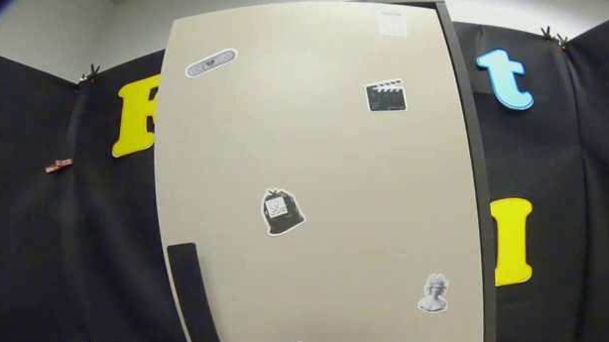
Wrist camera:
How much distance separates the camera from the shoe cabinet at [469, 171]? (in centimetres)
32.4 centimetres.
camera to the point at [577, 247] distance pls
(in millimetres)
753 millimetres.
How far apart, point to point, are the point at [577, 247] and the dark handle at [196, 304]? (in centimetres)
110.1 centimetres.
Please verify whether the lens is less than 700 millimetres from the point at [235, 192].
Yes.
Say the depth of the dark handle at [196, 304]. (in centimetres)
26.5 centimetres.
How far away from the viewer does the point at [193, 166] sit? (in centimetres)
29.9 centimetres.
